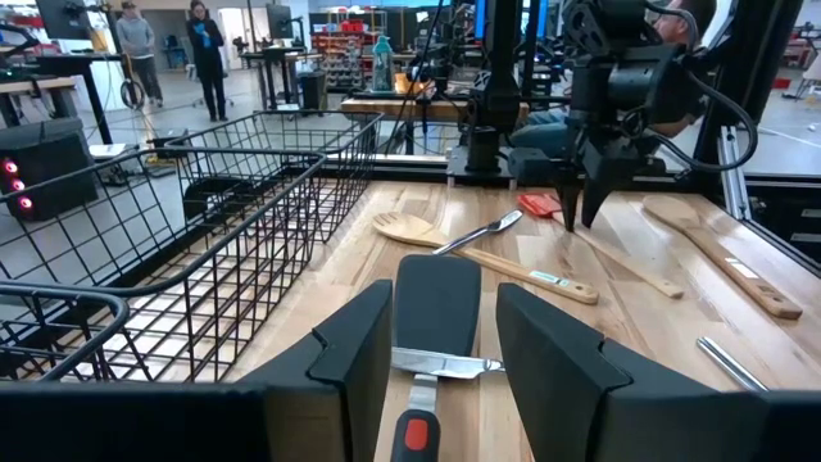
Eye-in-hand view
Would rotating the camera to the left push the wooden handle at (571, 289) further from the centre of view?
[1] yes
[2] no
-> [1] yes
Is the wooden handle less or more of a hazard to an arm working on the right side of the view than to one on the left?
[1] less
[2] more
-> [2] more
